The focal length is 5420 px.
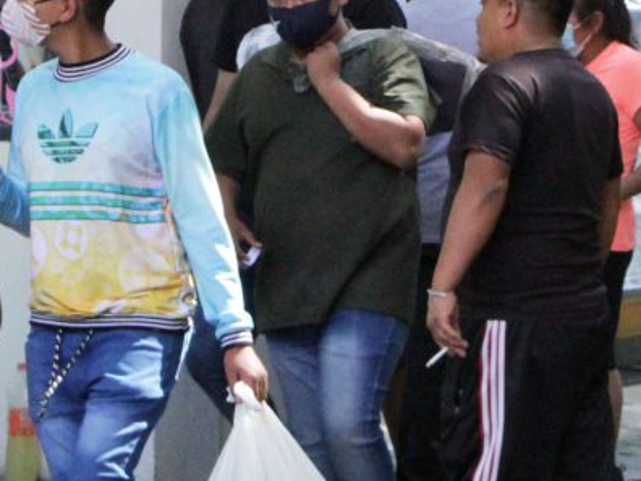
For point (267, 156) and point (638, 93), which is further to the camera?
point (638, 93)

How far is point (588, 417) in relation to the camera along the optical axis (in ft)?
41.7

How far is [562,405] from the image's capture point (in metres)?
12.5

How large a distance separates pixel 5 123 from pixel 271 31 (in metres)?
3.33

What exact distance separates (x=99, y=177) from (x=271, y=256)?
5.77 ft

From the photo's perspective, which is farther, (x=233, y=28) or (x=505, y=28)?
(x=233, y=28)

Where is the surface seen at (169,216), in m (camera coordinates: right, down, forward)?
(-0.34, -0.05, 12.07)

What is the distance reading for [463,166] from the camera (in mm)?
12529

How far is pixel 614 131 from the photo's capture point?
12.8 meters

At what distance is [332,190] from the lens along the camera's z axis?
13517mm

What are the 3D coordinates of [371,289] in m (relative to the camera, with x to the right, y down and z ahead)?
(0.13, 0.12, 13.41)

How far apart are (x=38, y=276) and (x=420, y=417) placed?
4.82 metres

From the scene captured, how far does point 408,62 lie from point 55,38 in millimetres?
1789

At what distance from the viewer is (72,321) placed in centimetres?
1200

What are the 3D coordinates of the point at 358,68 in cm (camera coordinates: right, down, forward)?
(10, -43, 1369)

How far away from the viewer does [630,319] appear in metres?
24.7

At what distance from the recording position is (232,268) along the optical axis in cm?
1198

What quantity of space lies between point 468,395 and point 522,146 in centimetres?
62

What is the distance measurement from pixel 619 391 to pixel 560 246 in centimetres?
324

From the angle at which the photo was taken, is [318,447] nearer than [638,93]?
Yes

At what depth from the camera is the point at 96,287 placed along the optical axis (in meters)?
11.9
